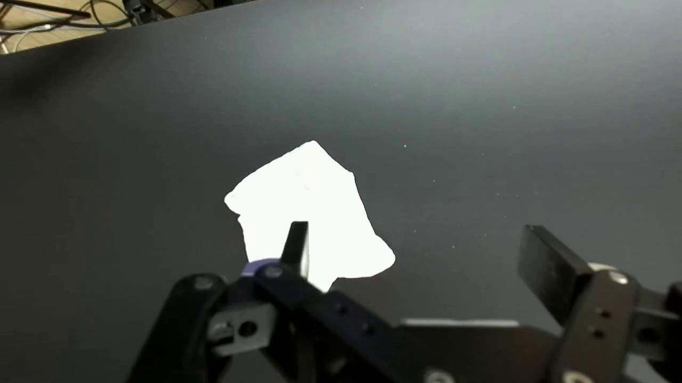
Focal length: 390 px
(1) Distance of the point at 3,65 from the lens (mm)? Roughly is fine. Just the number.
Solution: 499
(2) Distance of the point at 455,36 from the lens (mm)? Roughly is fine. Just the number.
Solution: 485
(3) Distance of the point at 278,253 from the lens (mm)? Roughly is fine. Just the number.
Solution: 532
